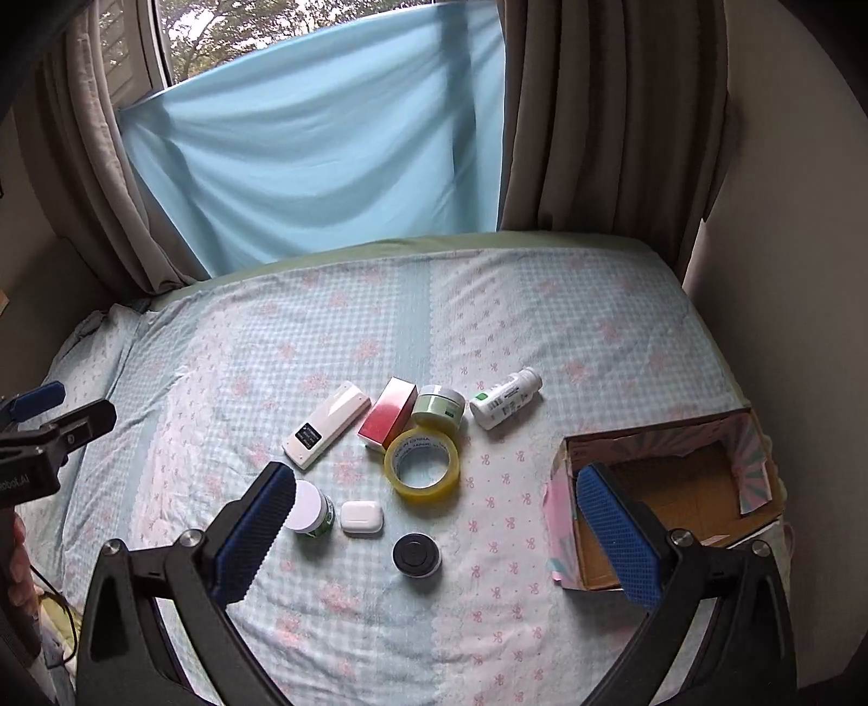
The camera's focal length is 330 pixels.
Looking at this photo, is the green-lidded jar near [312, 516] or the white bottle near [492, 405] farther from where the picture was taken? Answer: white bottle
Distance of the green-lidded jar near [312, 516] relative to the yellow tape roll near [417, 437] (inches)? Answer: 7.0
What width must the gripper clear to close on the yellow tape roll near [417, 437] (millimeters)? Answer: 98
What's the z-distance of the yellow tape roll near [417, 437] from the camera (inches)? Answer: 17.6
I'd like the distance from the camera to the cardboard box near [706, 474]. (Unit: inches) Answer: 14.1
